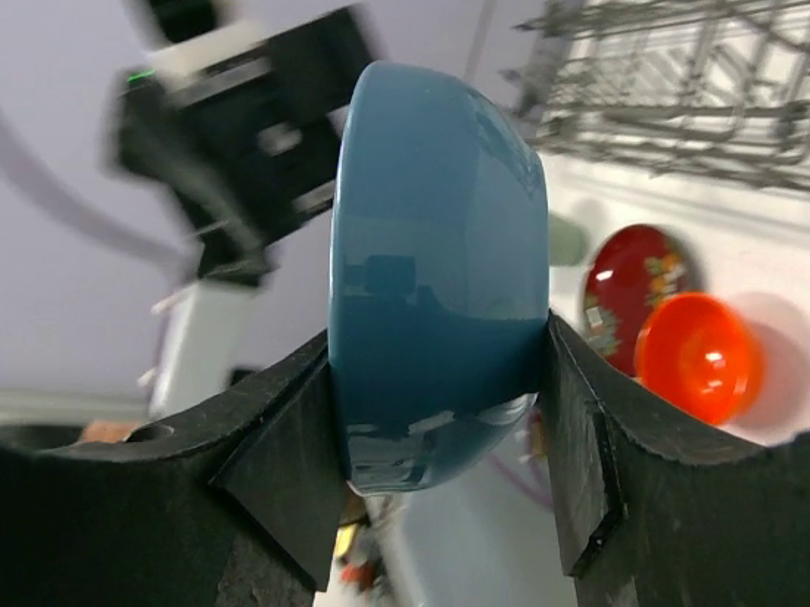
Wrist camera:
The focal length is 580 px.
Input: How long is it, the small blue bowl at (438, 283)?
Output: ~92 mm
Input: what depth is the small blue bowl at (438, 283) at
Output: ~108 mm
